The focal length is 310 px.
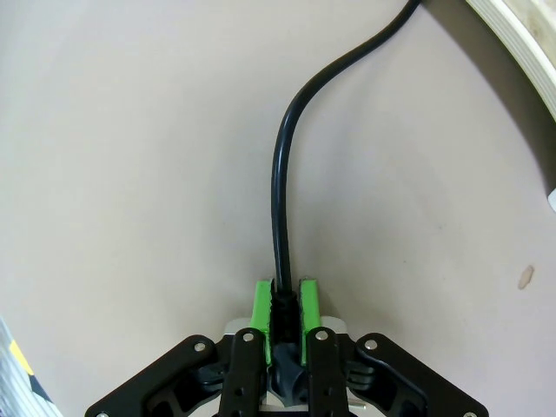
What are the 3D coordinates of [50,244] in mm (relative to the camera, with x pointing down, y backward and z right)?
(21, -178, -159)

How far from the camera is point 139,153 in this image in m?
0.17

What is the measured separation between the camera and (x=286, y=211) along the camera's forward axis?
0.15m

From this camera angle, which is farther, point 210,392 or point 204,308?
point 204,308

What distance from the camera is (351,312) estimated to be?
157 millimetres

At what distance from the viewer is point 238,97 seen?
0.16 metres

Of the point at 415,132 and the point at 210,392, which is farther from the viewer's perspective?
the point at 415,132

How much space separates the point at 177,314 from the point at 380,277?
4.48 inches

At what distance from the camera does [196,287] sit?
16.6 centimetres

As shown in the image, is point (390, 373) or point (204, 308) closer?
point (390, 373)

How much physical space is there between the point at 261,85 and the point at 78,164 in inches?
5.01

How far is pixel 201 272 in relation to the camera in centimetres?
16.6

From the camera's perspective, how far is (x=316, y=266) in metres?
0.16

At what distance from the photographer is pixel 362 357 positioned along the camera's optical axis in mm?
91

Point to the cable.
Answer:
[279, 174]

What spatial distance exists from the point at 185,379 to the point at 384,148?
0.452 feet

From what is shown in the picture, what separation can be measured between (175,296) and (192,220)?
0.04m

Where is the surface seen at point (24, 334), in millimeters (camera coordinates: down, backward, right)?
(99, -185, -211)
